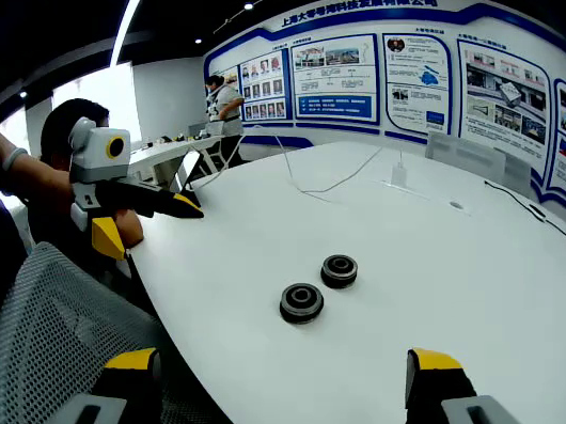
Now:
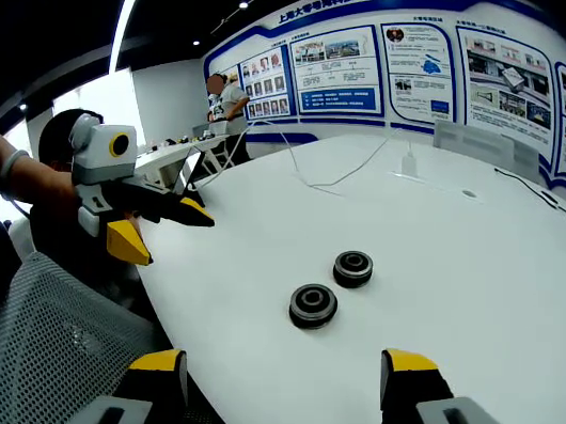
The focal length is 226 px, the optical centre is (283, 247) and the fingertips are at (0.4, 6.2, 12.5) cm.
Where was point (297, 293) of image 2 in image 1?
[287, 290]
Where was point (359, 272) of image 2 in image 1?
[345, 274]
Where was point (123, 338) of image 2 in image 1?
[122, 327]
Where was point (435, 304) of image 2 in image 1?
[416, 306]
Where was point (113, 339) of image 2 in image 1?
[114, 328]
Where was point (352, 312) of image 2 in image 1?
[338, 310]
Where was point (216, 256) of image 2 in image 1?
[209, 254]
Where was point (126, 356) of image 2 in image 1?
[125, 342]
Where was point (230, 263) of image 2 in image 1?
[223, 260]
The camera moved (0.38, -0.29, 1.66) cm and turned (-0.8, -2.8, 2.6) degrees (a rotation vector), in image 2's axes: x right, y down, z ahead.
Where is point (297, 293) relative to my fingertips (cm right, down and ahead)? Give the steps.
Same point in image 1: (287, 290)
Lens distortion: small
Without the rotation = (287, 290) rotated by (0.8, 2.8, -2.6) degrees = (300, 286)
Disparity in y = 286 - 293 = -7 px, too small to triangulate
Depth by eye ≈ 21.0 cm
Right of the camera = (x - centre x) * depth / focal length = (297 - 283) * 21.0 / 226 = 1.3 cm
Down from the camera = (y - centre y) * depth / focal length = (293 - 247) * 21.0 / 226 = 4.3 cm
Offset = (right, down, depth) - fingertips = (1.3, 4.3, 21.0) - (0.4, 6.2, 12.5) = (0.9, -1.9, 8.5) cm
If I closed now, would that point be between the fingertips? no
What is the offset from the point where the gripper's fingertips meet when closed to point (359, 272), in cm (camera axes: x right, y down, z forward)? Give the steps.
Same point in image 1: (345, 274)
Lens distortion: small
Without the rotation = (345, 274) rotated by (0.8, 2.8, -2.6) degrees = (358, 268)
Disparity in y = 268 - 272 = -4 px, too small to triangulate
Depth by eye ≈ 22.2 cm
Right of the camera ≈ 7.7 cm
Down from the camera ≈ 2.6 cm
Offset = (right, down, depth) - fingertips = (7.7, 2.6, 22.2) - (0.4, 6.2, 12.5) = (7.3, -3.6, 9.7) cm
If I closed now, would that point be between the fingertips? no
